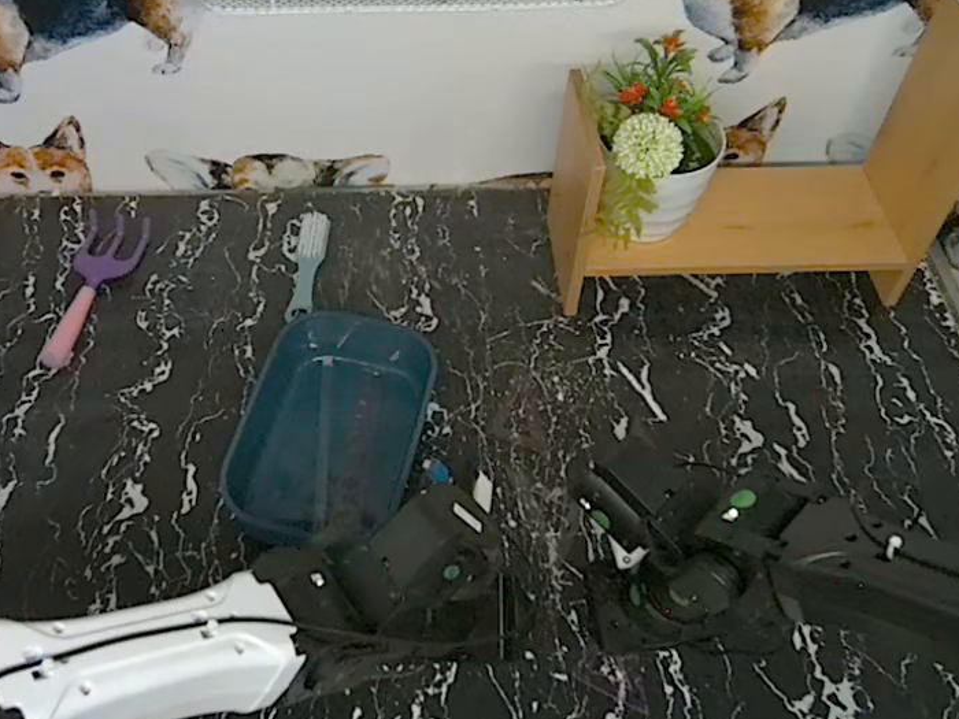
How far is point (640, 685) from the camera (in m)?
0.865
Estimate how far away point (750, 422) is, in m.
1.033
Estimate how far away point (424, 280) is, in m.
1.160
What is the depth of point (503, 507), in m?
0.976
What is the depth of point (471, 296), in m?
1.145
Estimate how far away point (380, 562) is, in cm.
64.0
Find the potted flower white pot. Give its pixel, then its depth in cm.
(661, 129), 96.1 cm
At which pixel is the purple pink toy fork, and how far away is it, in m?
(99, 265), 1.175 m
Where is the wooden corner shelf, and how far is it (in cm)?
(925, 132), 107.6 cm
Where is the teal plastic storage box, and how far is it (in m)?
(330, 423), 1.029 m
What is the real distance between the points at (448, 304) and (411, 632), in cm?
51.2
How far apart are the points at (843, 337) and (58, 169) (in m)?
0.928
